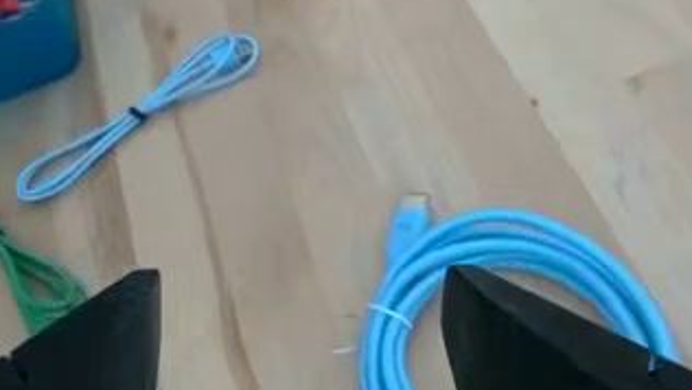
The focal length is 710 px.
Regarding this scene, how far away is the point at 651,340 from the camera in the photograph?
320 mm

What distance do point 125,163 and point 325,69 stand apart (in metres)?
0.136

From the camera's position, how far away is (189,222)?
0.396m

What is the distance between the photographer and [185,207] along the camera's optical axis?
40.2cm

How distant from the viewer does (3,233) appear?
0.402m

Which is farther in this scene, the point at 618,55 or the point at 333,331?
the point at 618,55

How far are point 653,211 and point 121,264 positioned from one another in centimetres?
27.6

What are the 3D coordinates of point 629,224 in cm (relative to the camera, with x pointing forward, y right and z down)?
(36.4, 13.3, 1.4)

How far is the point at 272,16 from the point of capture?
0.462m

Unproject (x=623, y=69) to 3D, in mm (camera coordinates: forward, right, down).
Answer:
(405, 146, -68)

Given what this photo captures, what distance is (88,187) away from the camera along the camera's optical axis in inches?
16.44

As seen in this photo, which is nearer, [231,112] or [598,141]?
[598,141]

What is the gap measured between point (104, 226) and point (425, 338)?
0.194 metres

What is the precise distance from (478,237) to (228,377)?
14.0 cm

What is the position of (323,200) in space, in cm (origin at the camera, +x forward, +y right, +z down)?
(39.2, -1.4, 0.3)

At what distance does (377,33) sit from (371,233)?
0.135 metres

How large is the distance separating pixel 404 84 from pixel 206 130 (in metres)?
0.120

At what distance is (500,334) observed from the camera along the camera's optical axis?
9.1 cm

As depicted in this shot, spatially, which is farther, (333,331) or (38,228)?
(38,228)

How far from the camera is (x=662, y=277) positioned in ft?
1.149

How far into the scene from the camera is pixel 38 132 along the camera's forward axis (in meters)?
0.444
